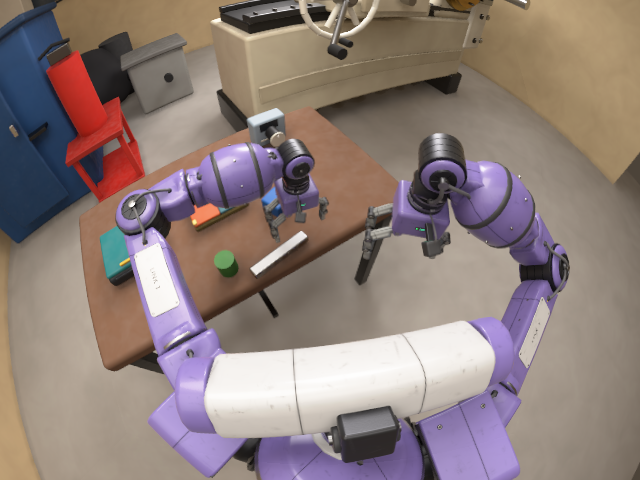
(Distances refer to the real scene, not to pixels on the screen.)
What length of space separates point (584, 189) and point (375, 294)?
2.954m

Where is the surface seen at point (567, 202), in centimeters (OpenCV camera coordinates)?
(252.3, -38.2, 213.2)

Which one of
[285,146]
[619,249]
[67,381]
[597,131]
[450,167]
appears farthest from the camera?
[597,131]

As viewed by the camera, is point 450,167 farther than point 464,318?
No

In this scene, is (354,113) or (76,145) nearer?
(76,145)

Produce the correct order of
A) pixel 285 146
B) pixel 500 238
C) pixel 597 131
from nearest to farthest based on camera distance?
pixel 500 238 → pixel 285 146 → pixel 597 131

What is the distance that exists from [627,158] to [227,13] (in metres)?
4.767

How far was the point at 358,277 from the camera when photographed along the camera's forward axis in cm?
160.9

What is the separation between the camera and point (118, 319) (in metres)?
0.710

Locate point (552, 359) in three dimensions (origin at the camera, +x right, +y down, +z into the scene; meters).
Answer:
(1.575, 0.809, 1.367)

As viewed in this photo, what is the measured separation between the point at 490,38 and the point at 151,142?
186.83 inches

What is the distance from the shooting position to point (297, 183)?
61.3cm

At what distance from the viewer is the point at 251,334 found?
148.9 centimetres

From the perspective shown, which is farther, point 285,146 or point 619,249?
point 619,249

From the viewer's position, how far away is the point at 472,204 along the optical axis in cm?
37.1

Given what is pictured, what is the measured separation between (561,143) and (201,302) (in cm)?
433.7

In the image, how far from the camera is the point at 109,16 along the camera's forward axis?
239.9 cm

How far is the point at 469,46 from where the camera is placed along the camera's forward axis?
97.52 inches

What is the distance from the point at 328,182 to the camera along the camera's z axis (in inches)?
39.73

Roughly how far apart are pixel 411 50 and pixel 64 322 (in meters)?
3.645

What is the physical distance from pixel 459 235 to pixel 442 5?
217.7 cm

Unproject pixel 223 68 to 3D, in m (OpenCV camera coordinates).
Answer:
(-0.803, -1.427, 1.994)

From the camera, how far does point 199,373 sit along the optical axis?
219mm
